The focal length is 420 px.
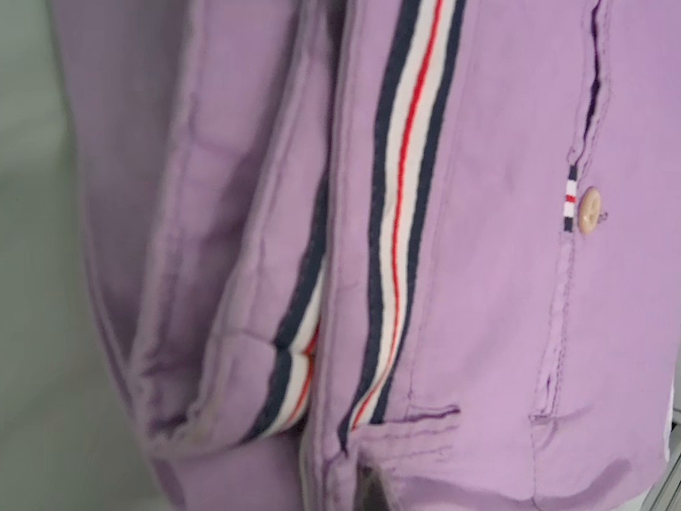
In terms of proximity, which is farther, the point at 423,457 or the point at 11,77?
the point at 423,457

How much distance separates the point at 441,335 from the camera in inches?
4.44

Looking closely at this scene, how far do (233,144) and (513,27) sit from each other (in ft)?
0.280

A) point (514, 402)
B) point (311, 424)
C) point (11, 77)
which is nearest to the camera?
point (11, 77)

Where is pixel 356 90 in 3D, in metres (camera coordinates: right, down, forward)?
(0.002, -0.025, 0.068)

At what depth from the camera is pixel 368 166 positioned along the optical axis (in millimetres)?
72

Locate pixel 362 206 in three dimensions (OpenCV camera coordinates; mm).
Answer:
(4, -8, 73)

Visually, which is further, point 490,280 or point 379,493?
point 490,280

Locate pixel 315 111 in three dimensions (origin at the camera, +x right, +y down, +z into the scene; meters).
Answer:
(-0.004, -0.021, 0.065)

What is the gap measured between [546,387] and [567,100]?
0.303 ft

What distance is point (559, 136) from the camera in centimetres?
13.8

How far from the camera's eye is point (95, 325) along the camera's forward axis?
0.059 meters

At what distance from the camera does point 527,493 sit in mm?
166

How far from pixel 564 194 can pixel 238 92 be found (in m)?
0.124

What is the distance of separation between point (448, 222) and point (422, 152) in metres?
0.024

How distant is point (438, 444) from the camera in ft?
0.394

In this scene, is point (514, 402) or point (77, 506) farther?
point (514, 402)

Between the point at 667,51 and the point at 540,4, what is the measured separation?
0.115 meters

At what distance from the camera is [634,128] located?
0.178 meters

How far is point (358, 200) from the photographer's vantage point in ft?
0.235

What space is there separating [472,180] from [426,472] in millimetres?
77

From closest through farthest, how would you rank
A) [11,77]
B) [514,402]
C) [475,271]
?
[11,77]
[475,271]
[514,402]

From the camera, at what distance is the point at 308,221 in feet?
0.218
